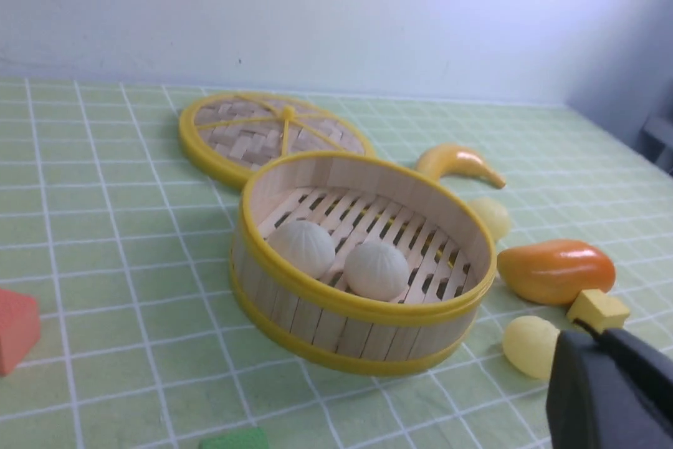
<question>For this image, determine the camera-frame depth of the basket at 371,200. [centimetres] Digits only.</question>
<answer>55.3</answer>
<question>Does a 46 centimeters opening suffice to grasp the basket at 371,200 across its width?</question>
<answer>Yep</answer>
